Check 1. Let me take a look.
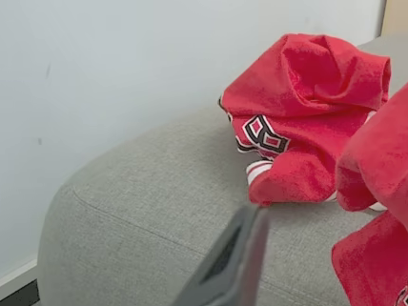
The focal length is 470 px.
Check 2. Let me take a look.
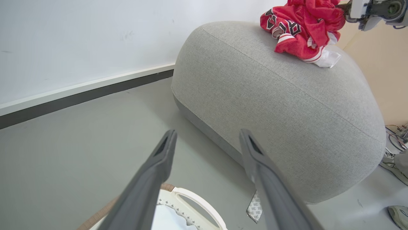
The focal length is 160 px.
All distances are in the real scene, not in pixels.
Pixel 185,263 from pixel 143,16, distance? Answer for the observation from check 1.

About 52.0 cm

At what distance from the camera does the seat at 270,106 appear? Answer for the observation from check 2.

About 34.0 cm

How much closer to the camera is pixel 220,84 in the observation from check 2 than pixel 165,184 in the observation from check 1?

9.2 cm

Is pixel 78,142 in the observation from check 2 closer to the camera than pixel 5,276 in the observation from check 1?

Yes

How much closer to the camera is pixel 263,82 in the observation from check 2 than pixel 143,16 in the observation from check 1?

48.5 cm

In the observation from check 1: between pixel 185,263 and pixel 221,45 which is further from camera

Pixel 221,45

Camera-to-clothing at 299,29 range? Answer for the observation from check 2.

About 33.3 cm

